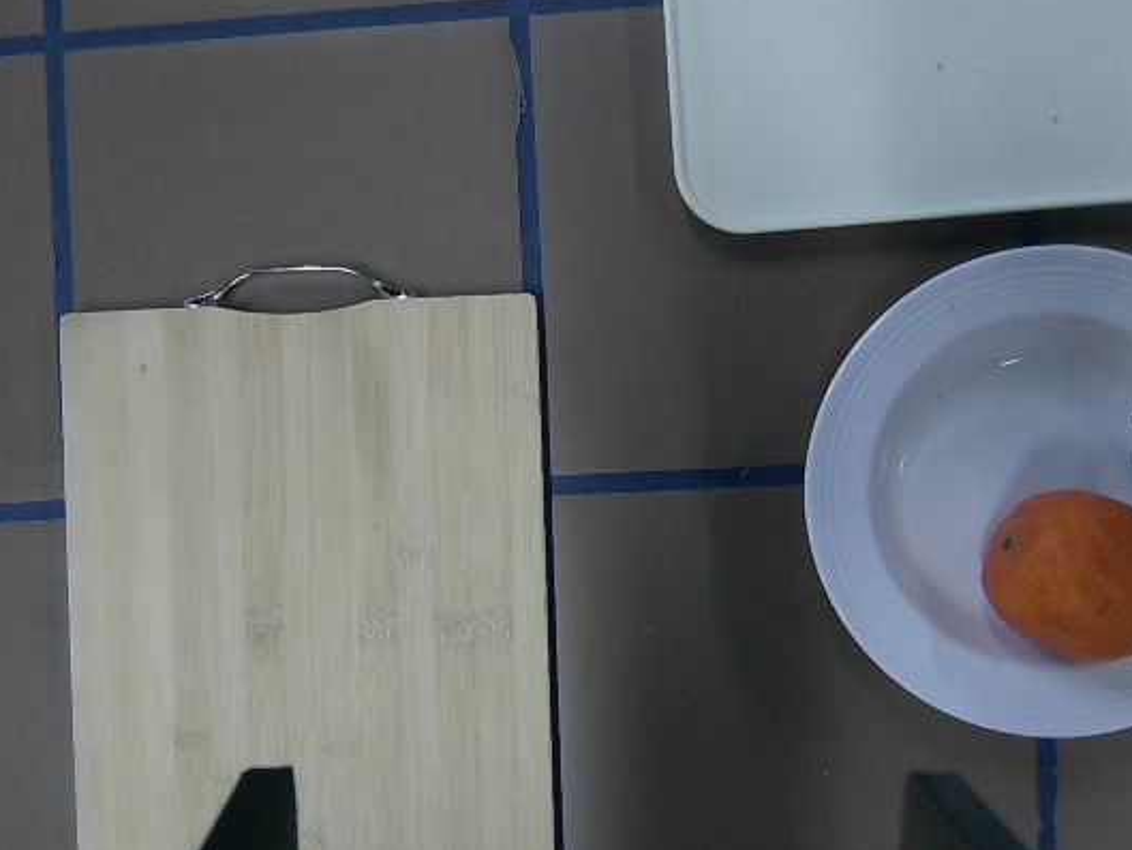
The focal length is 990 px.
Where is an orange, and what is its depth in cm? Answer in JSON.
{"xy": [1085, 577], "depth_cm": 44.1}
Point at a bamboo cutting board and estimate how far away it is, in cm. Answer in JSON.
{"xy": [298, 617], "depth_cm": 50.4}
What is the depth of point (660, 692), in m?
0.497
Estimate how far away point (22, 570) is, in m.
0.519
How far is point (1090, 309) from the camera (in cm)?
45.9
